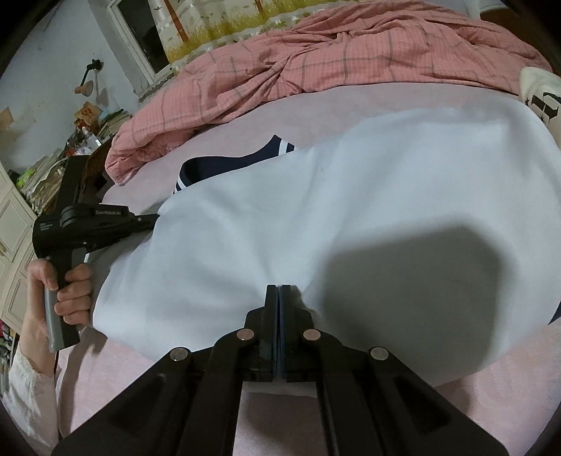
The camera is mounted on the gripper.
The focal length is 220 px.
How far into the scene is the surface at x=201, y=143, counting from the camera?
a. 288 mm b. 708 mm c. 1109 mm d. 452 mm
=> d. 452 mm
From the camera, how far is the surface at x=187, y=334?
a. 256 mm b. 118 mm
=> b. 118 mm
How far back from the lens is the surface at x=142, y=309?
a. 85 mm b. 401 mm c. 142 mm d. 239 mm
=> c. 142 mm
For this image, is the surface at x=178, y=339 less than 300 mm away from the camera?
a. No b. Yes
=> b. Yes
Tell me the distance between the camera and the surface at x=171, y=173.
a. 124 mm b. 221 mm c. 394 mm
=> c. 394 mm
